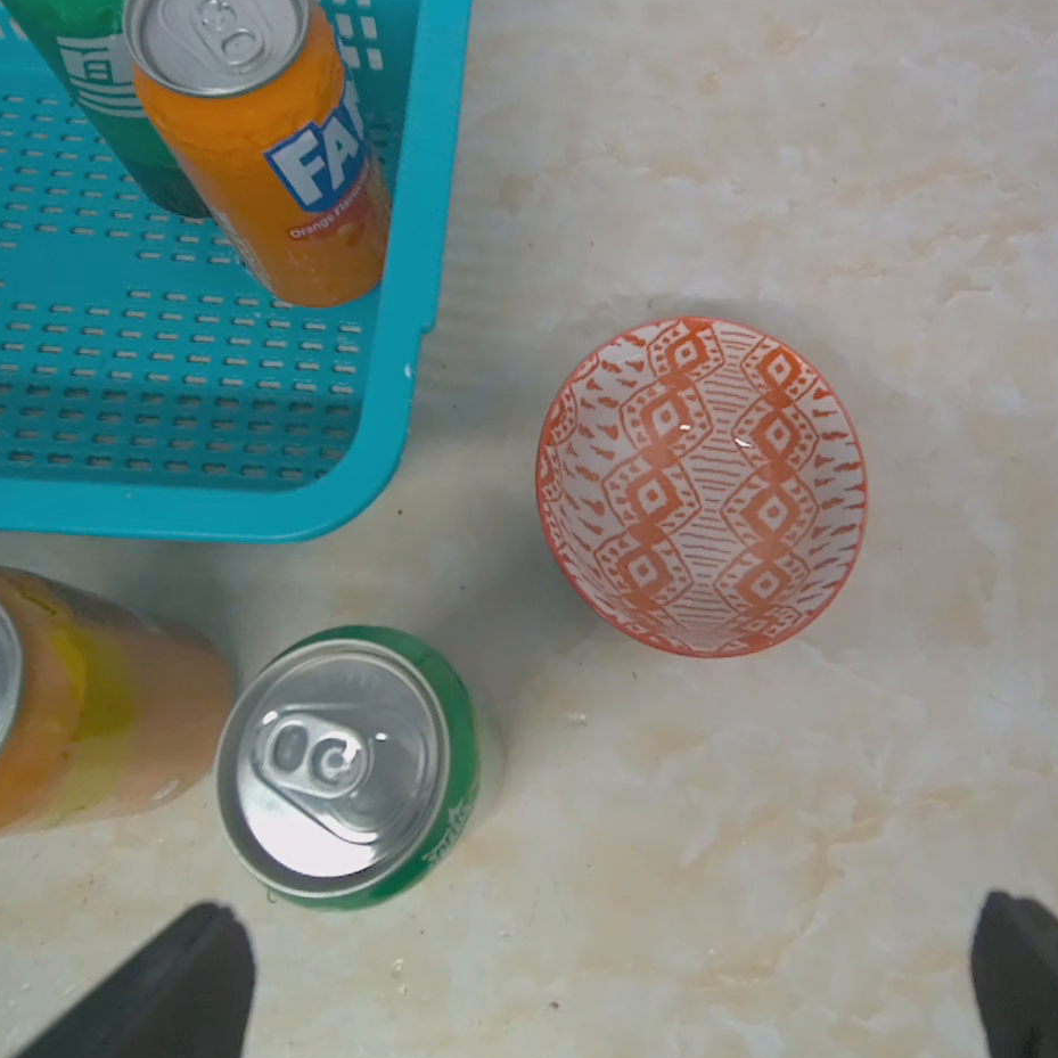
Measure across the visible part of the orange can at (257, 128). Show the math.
Real span ~ 5.9 cm
Edge pixels: (184, 173), (346, 76)
Apparent span = sqrt((346 - 184)**2 + (173 - 76)**2) = 189 px
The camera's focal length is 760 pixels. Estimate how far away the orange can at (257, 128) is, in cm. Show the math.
Distance from the camera = focal length * real span / apparent span = 760 * 5.9 / 189 = 23.7 cm
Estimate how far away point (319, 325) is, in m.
0.33
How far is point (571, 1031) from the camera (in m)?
0.27
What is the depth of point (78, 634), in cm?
20.0
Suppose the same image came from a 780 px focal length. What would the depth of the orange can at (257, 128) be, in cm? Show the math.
Distance from the camera = focal length * real span / apparent span = 780 * 5.9 / 189 = 24.3 cm
